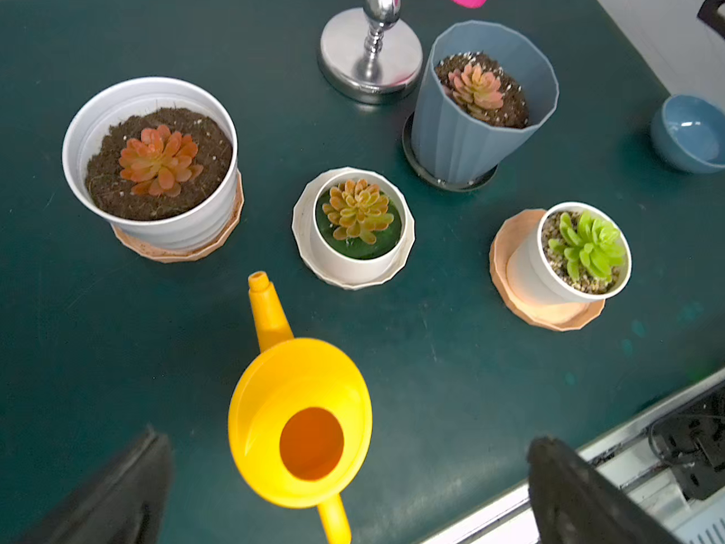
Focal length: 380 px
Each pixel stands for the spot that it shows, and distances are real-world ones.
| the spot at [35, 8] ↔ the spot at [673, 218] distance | 0.873 metres |
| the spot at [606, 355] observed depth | 0.431 metres |
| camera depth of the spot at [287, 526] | 0.331 metres |
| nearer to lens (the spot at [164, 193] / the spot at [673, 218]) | the spot at [164, 193] |
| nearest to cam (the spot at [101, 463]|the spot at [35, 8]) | the spot at [101, 463] |
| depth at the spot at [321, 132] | 0.460 metres |
